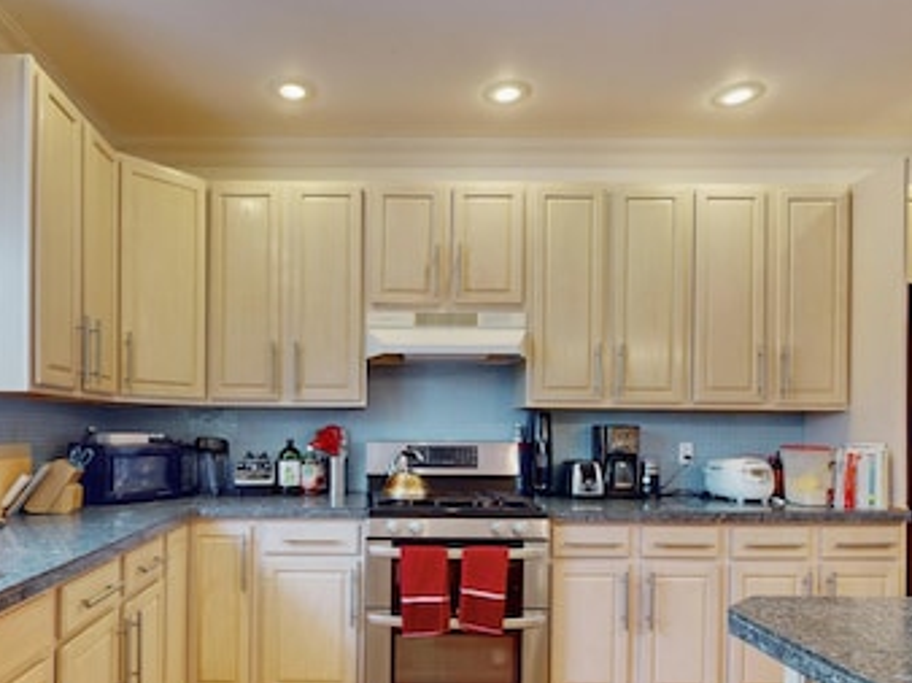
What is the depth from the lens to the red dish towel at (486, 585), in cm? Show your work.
Edges: (486, 545), (481, 633)
Actual size across the line of sight ≈ 33.3 cm
Size in the image = √((486 − 481)² + (633 − 545)²) = 88 px
Focal length ≈ 690 px
Distance = focal length × actual size ÷ size in the image = 690 × 33.3 ÷ 88 = 261.1 cm
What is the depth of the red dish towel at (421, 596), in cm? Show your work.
Edges: (422, 544), (426, 635)
Actual size across the line of sight ≈ 34.7 cm
Size in the image = √((426 − 422)² + (635 − 544)²) = 91 px
Distance = focal length × actual size ÷ size in the image = 690 × 34.7 ÷ 91 = 263.1 cm
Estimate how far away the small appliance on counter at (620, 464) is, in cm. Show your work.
Edges: (617, 423), (617, 496)
Actual size across the line of sight ≈ 34.1 cm
Size in the image = 496 − 423 = 73 px
Distance = focal length × actual size ÷ size in the image = 690 × 34.1 ÷ 73 = 322.3 cm
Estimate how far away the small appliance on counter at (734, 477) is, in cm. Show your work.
Edges: (702, 479), (776, 481)
Actual size across the line of sight ≈ 31.8 cm
Size in the image = √((776 − 702)² + (481 − 479)²) = 74 px
Distance = focal length × actual size ÷ size in the image = 690 × 31.8 ÷ 74 = 296.5 cm
